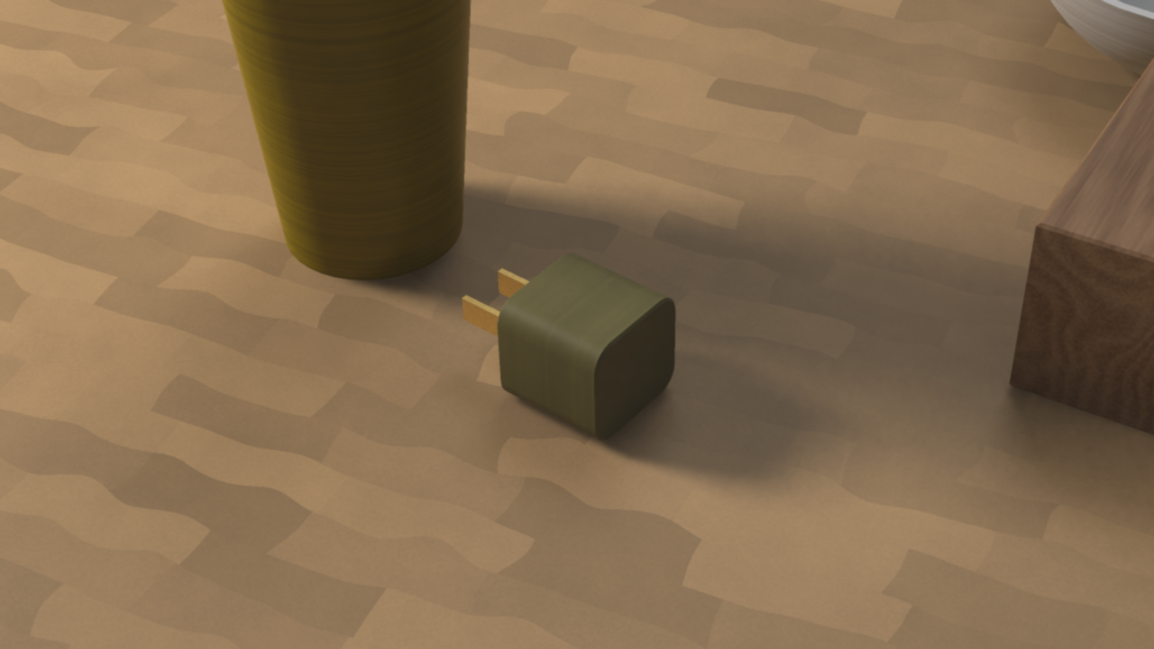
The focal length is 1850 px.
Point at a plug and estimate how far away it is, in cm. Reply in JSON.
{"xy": [581, 342], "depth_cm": 39.8}
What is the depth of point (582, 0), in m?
0.567
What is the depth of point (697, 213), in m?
0.479
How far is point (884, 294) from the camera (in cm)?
45.2
